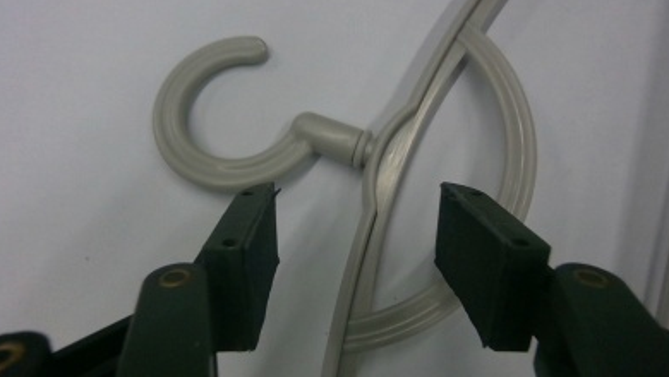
| camera depth of point (x=594, y=227) | 13.7 cm. |
| camera depth of point (x=364, y=261) | 12.9 cm. |
| camera depth of the hook at (x=174, y=119) | 14.2 cm. |
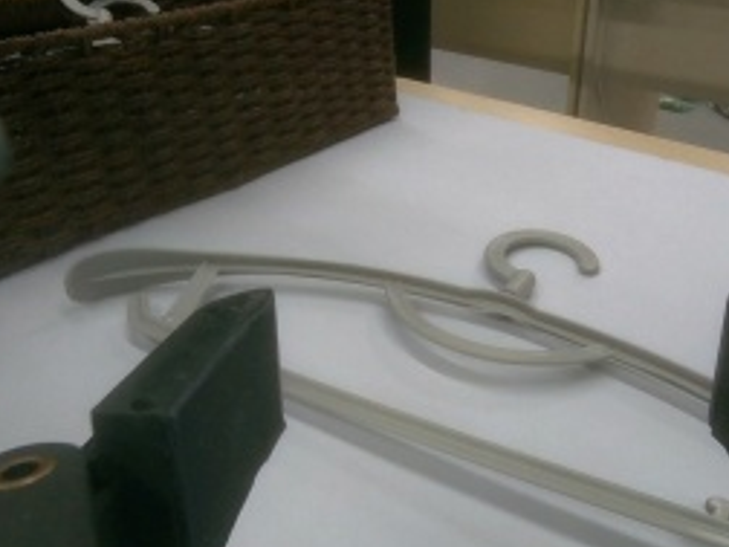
| camera depth of the basket at (x=117, y=96) | 40.1 cm. |
| camera depth of point (x=117, y=68) | 39.6 cm. |
| camera depth of point (x=363, y=39) | 51.6 cm. |
